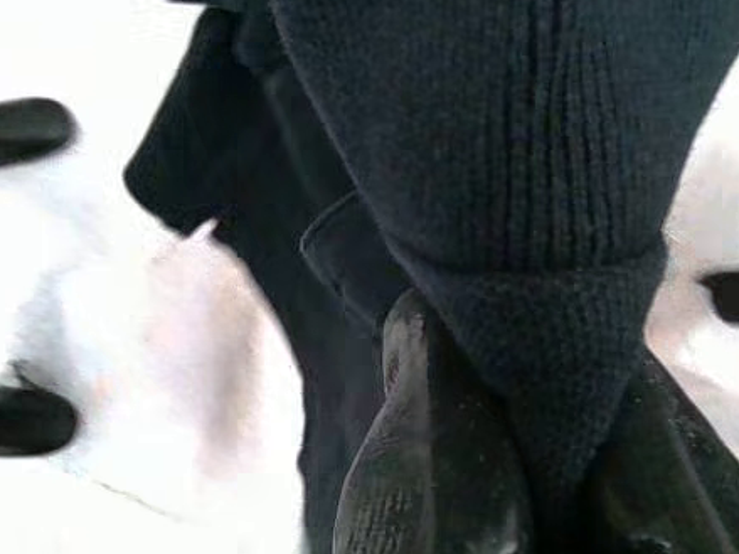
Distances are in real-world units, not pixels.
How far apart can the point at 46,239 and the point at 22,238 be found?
0.071 ft

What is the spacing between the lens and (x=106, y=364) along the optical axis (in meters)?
0.72

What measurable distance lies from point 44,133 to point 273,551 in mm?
506

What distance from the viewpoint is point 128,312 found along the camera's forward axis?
734 millimetres

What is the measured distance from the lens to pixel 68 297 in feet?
2.35

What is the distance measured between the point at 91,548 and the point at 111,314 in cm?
23.7

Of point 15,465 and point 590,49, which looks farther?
point 15,465

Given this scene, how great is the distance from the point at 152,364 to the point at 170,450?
0.09 meters

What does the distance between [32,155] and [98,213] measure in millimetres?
87

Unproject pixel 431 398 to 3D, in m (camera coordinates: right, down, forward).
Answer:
(0.006, 0.011, 0.061)

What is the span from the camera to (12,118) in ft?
2.29

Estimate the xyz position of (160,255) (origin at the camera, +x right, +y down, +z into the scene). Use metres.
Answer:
(-0.225, -0.024, 0.749)

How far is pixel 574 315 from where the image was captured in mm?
57

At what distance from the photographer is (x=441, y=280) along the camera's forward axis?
2.47 inches

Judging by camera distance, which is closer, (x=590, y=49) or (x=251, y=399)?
(x=590, y=49)

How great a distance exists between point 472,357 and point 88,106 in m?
0.78

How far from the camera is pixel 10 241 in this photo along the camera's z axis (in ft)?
2.32

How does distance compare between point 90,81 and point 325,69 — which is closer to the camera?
point 325,69

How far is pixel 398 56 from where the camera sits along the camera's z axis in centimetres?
6.0

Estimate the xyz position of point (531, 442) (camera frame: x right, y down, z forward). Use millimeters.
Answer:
(14, 15, 60)

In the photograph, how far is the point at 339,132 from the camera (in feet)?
0.22
